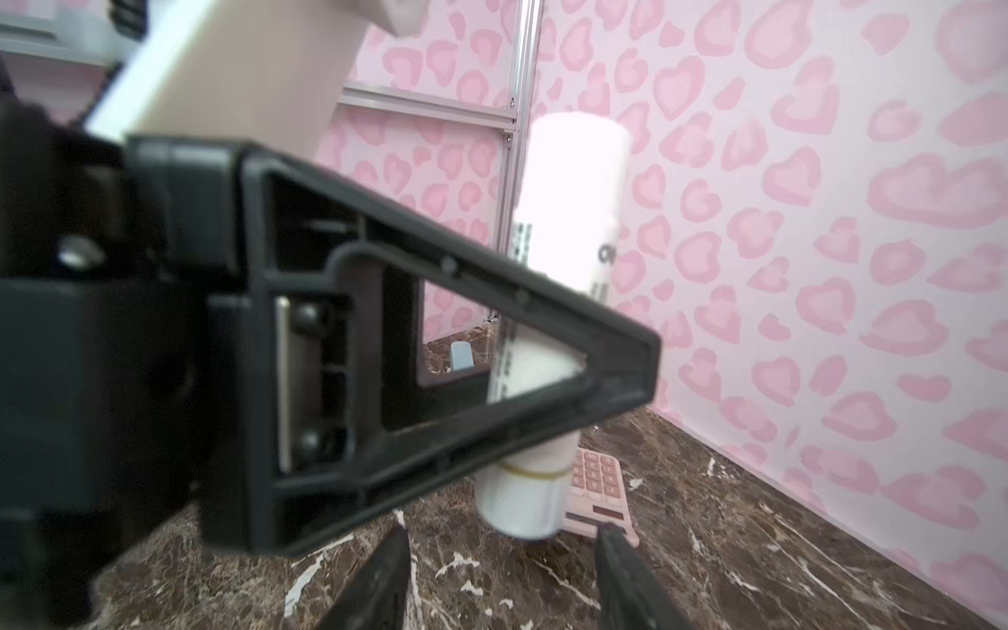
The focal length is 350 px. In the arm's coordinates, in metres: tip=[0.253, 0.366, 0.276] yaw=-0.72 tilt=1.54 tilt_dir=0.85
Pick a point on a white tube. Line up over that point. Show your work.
White tube: at (565, 230)
Spot straight below the gripper: (497, 518)
Gap right in the image ≈ 0.008 m
Gap up in the image ≈ 0.014 m
Image right, in the arm's axes = (cos(yaw), sin(yaw)) = (cos(-0.72), sin(-0.72)) = (0.752, -0.659)
Image up, in the arm's axes = (-sin(yaw), cos(yaw)) = (0.659, 0.752)
Move = gap right × image right + gap up × image up = 0.008 × (0.752, -0.659) + 0.014 × (0.659, 0.752) = (0.015, 0.005) m
New position = tip + move = (0.253, 0.366) + (0.015, 0.005) = (0.268, 0.371) m
Length of the move = √(0.015² + 0.005²) = 0.016 m
Lined up to begin with (within 0.02 m)? 0.016 < 0.02, so yes
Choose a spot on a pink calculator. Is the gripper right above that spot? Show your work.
Pink calculator: at (596, 504)
Spot straight below the gripper: (497, 518)
Gap right in the image ≈ 0.137 m
Gap up in the image ≈ 0.194 m
Image right, in the arm's axes = (cos(yaw), sin(yaw)) = (cos(-0.72), sin(-0.72)) = (0.752, -0.659)
Image up, in the arm's axes = (-sin(yaw), cos(yaw)) = (0.659, 0.752)
Move = gap right × image right + gap up × image up = 0.137 × (0.752, -0.659) + 0.194 × (0.659, 0.752) = (0.231, 0.056) m
New position = tip + move = (0.253, 0.366) + (0.231, 0.056) = (0.484, 0.422) m
Length of the move = √(0.231² + 0.056²) = 0.238 m
Lined up (within 0.02 m)? 0.238 ≥ 0.02, so no
